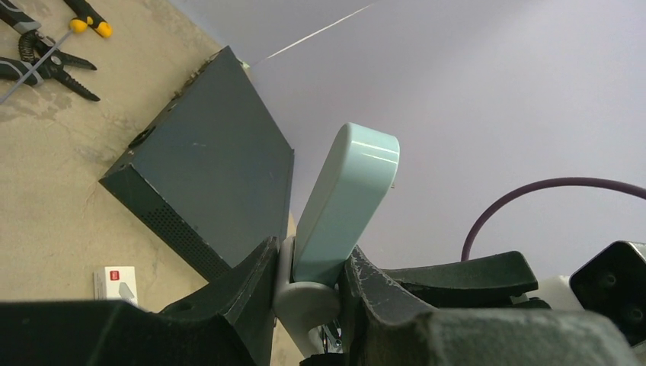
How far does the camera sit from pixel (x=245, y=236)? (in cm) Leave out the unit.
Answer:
46.2
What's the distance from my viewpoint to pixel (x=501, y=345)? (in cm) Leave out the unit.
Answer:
3.1
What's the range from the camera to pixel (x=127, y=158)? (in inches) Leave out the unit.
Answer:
13.1
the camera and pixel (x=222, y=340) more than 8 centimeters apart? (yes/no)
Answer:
no
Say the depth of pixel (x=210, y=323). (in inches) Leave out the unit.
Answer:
2.2
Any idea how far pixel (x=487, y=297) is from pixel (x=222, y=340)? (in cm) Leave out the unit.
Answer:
15.3
